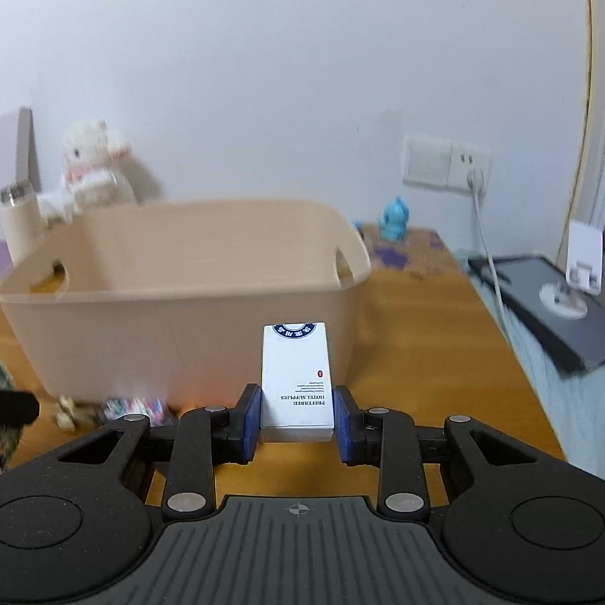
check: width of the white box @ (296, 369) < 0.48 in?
No.
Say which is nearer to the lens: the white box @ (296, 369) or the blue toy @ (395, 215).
The white box.
